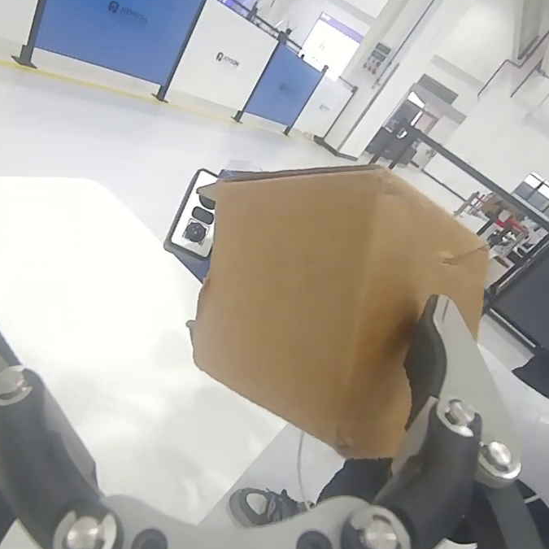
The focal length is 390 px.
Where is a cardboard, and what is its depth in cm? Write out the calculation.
Location: (327, 263)
Edges: (253, 400), (392, 173)
Span in pixels = √((392 − 253)² + (400 − 173)²) = 266 px
Actual span ≈ 9.2 cm
Depth = focal length × actual span ÷ span in pixels = 390 × 9.2 ÷ 266 = 13.5 cm
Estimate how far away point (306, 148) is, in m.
5.745
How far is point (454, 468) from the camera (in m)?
0.073
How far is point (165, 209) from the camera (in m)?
2.404
